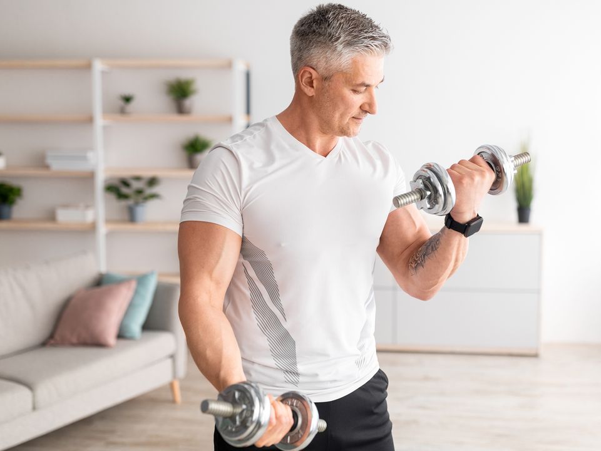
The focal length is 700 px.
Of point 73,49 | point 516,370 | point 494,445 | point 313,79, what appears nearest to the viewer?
point 313,79

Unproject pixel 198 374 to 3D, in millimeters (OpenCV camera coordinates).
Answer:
(-611, 888, 4204)

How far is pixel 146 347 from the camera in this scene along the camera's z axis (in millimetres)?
3485

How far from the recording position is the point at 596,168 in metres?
4.70

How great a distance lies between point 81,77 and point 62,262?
182 centimetres

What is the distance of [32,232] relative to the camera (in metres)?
5.28

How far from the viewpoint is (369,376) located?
144cm

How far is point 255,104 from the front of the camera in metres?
5.00

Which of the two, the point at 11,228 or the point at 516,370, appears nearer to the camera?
the point at 516,370

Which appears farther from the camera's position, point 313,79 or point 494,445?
point 494,445

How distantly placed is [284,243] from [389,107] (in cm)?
373

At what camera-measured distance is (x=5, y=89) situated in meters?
5.17

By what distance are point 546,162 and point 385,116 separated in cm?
114

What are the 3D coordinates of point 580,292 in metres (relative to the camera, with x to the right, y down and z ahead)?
(1.93, 0.46, 4.81)

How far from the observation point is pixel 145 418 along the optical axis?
345cm

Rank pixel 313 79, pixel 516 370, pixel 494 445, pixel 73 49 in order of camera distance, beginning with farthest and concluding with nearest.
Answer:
pixel 73 49, pixel 516 370, pixel 494 445, pixel 313 79

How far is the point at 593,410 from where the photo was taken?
354 centimetres

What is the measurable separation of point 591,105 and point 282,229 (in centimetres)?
401

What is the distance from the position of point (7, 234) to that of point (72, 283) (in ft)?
6.12

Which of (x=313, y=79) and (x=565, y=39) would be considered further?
(x=565, y=39)

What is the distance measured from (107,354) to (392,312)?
6.56 ft

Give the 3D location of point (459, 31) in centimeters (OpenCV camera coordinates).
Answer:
(108, -132, 476)

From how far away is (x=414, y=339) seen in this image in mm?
4608
